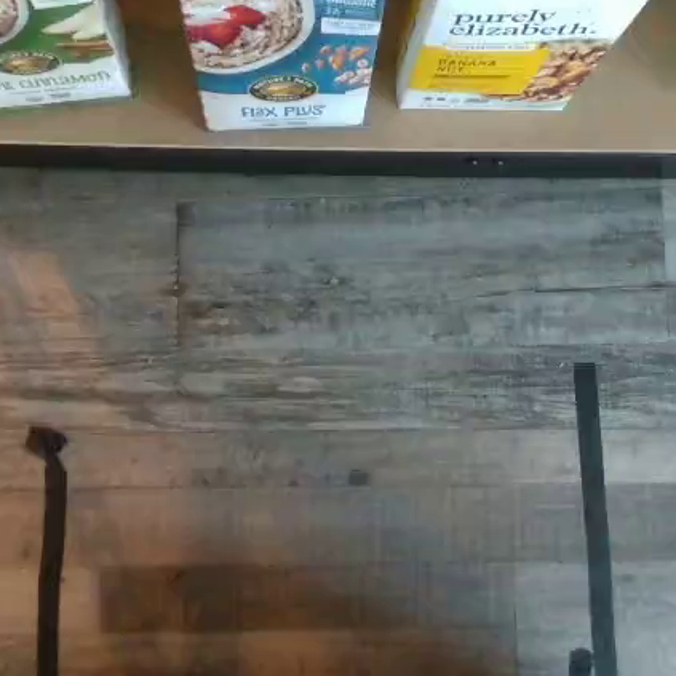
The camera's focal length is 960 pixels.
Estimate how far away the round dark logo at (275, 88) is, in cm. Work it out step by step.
Real span ≈ 4.8 cm
Edges: (250, 88), (317, 88)
Span in the image = 317 - 250 = 67 px
Depth = focal length · real span / span in the image = 960 · 4.8 / 67 = 68.8 cm
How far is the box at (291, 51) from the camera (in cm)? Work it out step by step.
Real span ≈ 12.1 cm
Edges: (190, 51), (374, 51)
Span in the image = 374 - 190 = 184 px
Depth = focal length · real span / span in the image = 960 · 12.1 / 184 = 63.1 cm
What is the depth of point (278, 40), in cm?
62.8
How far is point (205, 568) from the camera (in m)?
0.819
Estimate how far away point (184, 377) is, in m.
0.832
